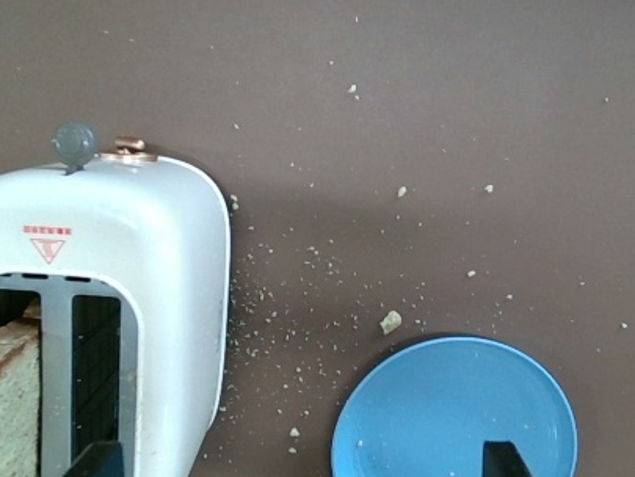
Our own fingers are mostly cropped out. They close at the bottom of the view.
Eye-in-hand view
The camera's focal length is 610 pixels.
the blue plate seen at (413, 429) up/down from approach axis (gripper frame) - 5.3 inches down.
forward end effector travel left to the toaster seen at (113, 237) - 5.8 inches.
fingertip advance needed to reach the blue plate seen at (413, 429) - 12.8 inches.
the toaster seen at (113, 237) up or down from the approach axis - Up.
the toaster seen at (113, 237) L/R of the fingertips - Left.
